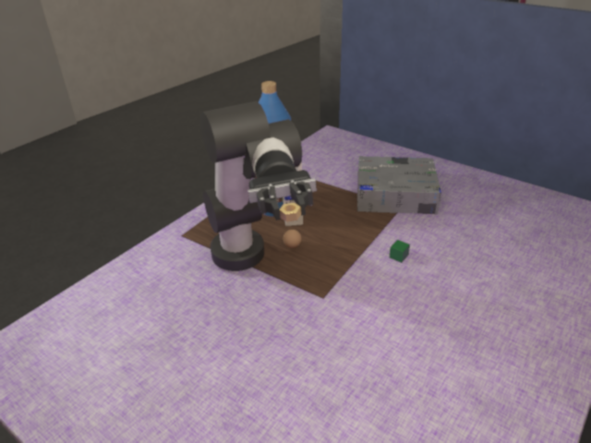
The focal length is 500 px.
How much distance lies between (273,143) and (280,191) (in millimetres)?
107

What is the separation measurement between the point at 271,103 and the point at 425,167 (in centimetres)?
43.7

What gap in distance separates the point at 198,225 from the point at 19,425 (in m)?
0.55

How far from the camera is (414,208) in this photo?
1192 millimetres

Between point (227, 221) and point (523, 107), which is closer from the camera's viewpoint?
point (227, 221)

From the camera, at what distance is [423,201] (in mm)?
1179

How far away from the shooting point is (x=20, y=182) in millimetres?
2592

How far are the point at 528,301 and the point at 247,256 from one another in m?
0.56

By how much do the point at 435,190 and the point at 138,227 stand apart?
4.882 ft

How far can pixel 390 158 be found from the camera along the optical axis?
1.30 meters

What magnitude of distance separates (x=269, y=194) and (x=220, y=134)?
136mm

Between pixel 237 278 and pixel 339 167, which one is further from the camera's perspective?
pixel 339 167

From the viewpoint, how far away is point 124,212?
7.679 ft

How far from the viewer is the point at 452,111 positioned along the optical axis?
1.44 metres

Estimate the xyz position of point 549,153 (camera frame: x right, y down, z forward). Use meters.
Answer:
(0.670, -0.179, 1.326)

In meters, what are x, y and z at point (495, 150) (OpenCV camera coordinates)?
(0.561, -0.198, 1.413)

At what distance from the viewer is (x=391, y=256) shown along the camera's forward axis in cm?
106.8

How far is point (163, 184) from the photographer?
2542mm

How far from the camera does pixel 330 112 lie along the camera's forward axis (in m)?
2.58

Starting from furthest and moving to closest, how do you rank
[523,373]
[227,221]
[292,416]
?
[227,221] > [523,373] > [292,416]

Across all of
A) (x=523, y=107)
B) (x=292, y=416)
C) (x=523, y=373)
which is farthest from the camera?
(x=523, y=107)

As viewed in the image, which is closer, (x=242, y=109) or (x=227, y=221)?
(x=242, y=109)

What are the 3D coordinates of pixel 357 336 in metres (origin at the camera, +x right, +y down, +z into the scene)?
(0.111, 0.206, 0.900)
